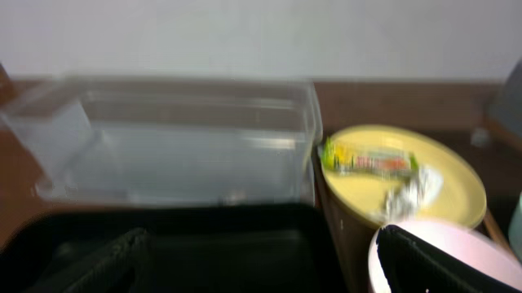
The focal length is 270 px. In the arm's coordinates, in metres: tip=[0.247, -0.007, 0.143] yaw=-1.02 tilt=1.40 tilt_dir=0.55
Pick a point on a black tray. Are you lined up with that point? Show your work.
Black tray: pixel (240, 248)
Going straight down, the gripper lands: below the picture
Gap right in the picture ≈ -0.016 m
Gap up in the picture ≈ 0.094 m
Picture right, in the arm's axes = (cos(yaw), sin(yaw)) = (cos(-1.02), sin(-1.02)) = (0.523, -0.852)
Picture up, in the arm's axes = (-sin(yaw), cos(yaw)) = (0.852, 0.523)
Move = gap right * picture right + gap up * picture up = -0.016 * (0.523, -0.852) + 0.094 * (0.852, 0.523) = (0.072, 0.063) m
New position = tip + move = (0.247, -0.007) + (0.072, 0.063) = (0.319, 0.056) m
Length of the move = sqrt(0.072^2 + 0.063^2) = 0.096 m
Lined up (within 0.02 m)? 0.096 >= 0.02, so no
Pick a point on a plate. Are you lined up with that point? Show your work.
Plate: pixel (457, 207)
Going straight down, the gripper lands: below the picture
Gap right in the picture ≈ 0.228 m
Gap up in the picture ≈ 0.145 m
Picture right, in the arm's axes = (cos(yaw), sin(yaw)) = (cos(-1.02), sin(-1.02)) = (0.523, -0.852)
Picture up, in the arm's axes = (-sin(yaw), cos(yaw)) = (0.852, 0.523)
Move = gap right * picture right + gap up * picture up = 0.228 * (0.523, -0.852) + 0.145 * (0.852, 0.523) = (0.243, -0.118) m
New position = tip + move = (0.247, -0.007) + (0.243, -0.118) = (0.490, -0.125) m
Length of the move = sqrt(0.243^2 + (-0.118)^2) = 0.270 m
Lined up (within 0.02 m)? 0.270 >= 0.02, so no
